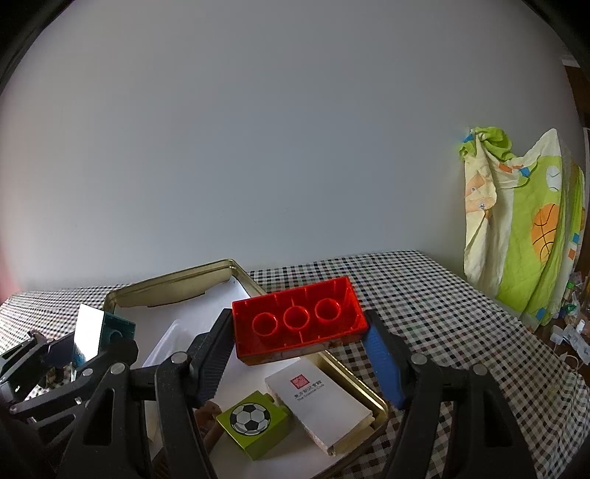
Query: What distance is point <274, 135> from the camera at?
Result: 0.323 m
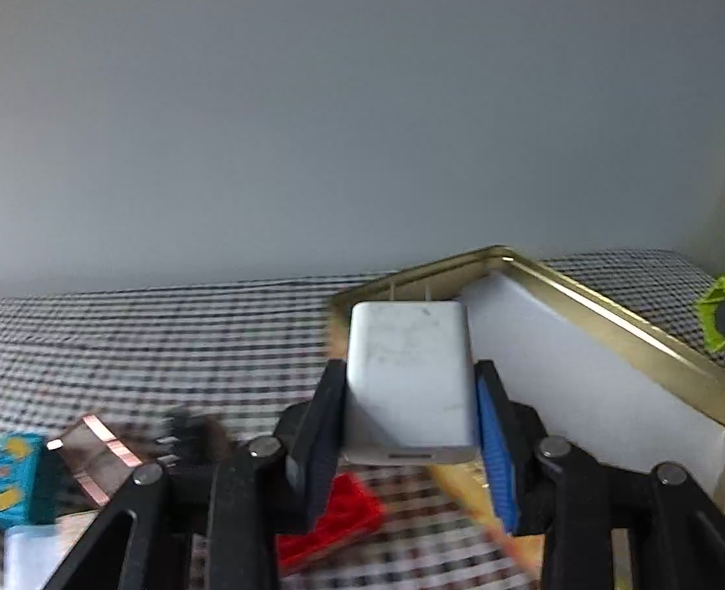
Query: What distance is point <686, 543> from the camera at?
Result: 0.042 m
